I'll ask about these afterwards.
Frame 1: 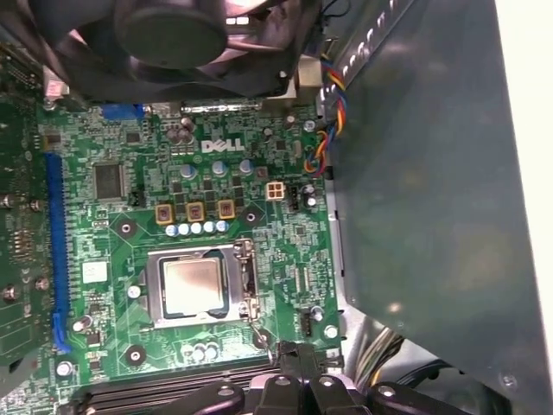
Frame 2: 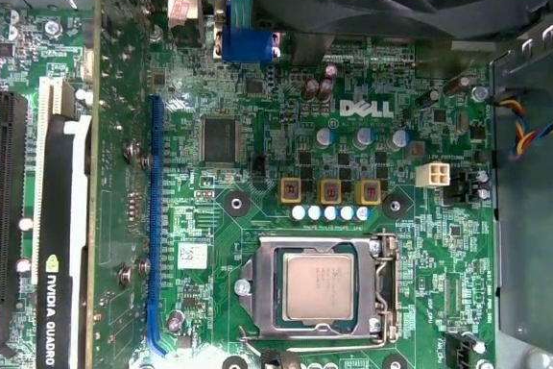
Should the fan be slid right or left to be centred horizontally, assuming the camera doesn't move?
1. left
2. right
1

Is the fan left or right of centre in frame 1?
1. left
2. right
1

